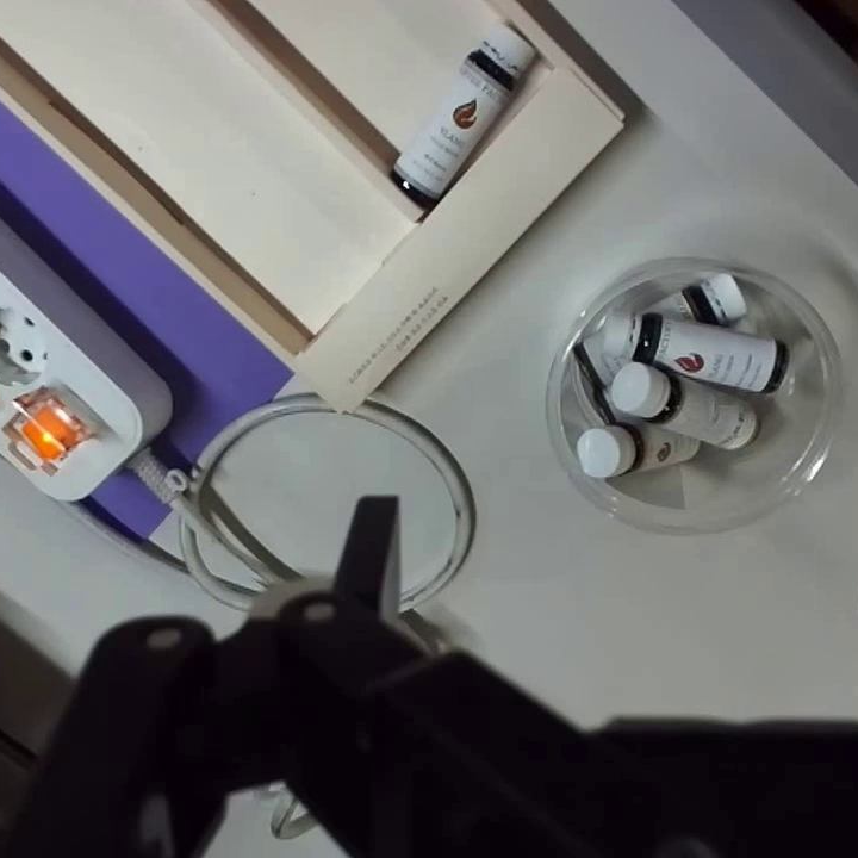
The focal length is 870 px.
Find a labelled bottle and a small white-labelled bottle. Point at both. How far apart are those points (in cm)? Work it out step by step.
Labelled bottle: at (716, 355), depth ≈ 37.2 cm
Small white-labelled bottle: at (616, 448), depth ≈ 36.5 cm
Difference in the image plane ≈ 5.9 cm
Depth difference = 37.2 − 36.5 = 0.7 cm
Total distance = √(difference in the image plane² + depth difference²) = √(5.9² + 0.7²) = 5.9 cm
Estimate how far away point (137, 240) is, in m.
0.429
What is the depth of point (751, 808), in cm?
8.5
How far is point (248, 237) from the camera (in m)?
0.418
